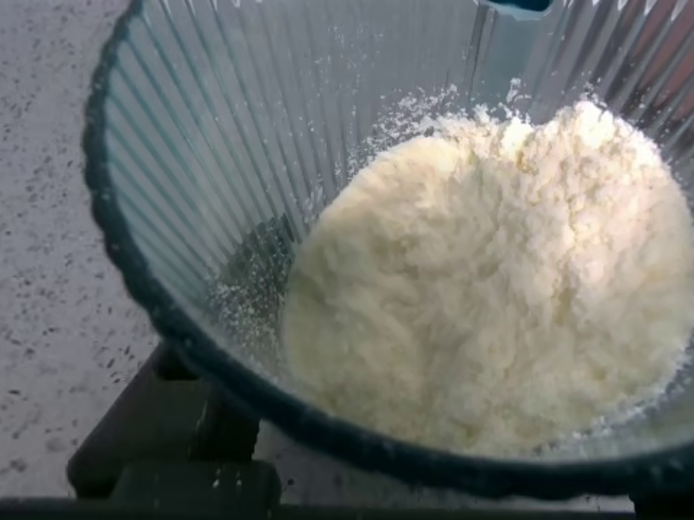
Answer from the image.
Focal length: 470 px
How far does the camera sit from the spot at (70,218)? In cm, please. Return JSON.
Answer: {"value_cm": 22.1}
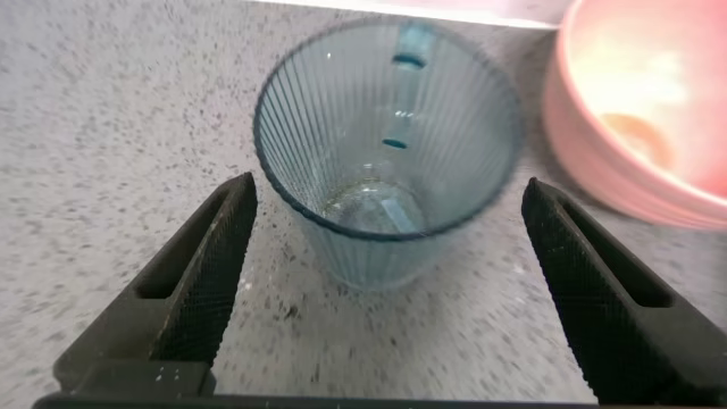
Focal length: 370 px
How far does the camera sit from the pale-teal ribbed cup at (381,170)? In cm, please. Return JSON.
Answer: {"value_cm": 20.0}
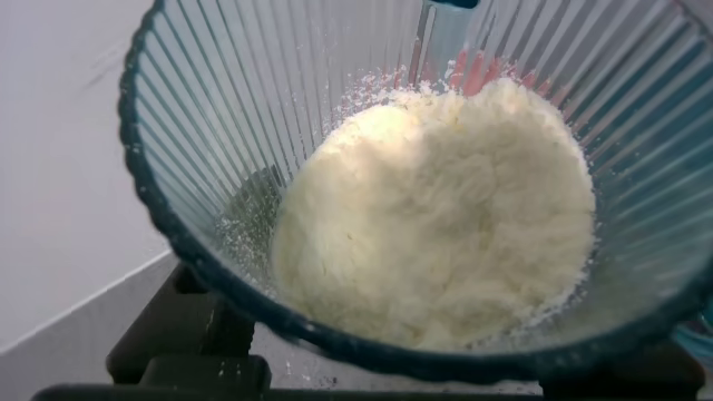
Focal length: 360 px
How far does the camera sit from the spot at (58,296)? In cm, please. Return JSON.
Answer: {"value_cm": 53.7}
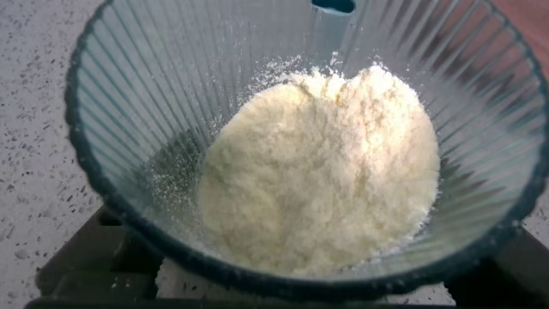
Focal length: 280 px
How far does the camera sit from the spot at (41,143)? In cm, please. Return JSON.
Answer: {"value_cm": 16.3}
